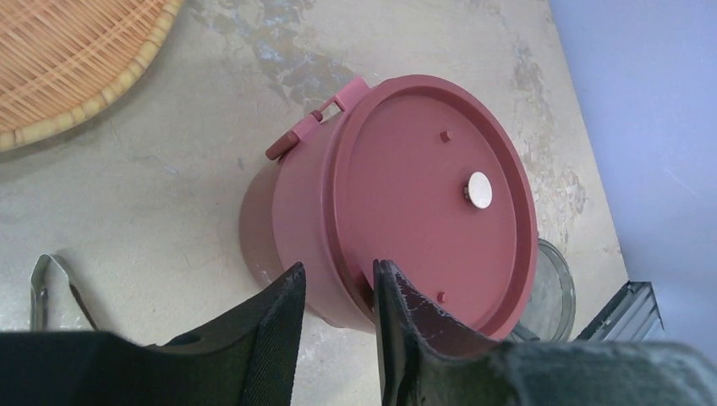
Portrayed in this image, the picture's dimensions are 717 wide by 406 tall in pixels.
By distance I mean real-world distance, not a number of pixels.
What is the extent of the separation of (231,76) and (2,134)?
0.515ft

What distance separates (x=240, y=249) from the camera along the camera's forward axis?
0.296 m

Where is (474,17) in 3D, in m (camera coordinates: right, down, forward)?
(0.160, -0.269, 0.521)

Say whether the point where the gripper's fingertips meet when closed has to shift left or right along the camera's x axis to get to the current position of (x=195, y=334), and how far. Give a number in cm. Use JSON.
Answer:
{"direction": "left", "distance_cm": 2.8}

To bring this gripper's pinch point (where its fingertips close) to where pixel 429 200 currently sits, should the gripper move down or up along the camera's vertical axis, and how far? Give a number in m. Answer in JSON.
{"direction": "up", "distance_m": 0.027}

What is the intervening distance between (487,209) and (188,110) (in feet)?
0.780

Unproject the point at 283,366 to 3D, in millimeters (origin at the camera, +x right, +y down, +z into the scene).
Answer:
(-19, 38, 85)

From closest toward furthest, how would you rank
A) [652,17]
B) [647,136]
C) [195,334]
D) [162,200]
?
[195,334] → [162,200] → [652,17] → [647,136]

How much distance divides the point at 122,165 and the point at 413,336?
26.4 cm

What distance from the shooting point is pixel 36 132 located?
212mm

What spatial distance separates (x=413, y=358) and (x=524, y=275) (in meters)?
0.169

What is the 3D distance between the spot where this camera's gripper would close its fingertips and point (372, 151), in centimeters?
5.5

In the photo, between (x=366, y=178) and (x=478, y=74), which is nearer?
(x=366, y=178)

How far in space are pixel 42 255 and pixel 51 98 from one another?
0.323 feet

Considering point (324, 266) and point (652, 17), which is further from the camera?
point (652, 17)

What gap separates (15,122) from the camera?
0.212m

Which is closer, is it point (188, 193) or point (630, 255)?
point (188, 193)

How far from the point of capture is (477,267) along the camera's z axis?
19.8cm

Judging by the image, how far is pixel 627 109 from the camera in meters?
0.660

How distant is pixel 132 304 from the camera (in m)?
0.250

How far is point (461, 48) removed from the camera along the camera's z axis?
0.494 m

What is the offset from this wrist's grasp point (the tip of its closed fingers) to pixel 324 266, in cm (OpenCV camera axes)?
(-0.9, 0.1, 0.3)

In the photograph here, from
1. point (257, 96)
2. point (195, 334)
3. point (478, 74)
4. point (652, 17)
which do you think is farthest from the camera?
point (652, 17)

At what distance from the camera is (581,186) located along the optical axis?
2.056 feet

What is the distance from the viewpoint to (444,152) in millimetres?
199

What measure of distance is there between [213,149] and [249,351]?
10.33 inches

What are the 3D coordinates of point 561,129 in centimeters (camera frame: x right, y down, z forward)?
(33.6, -12.7, 61.6)
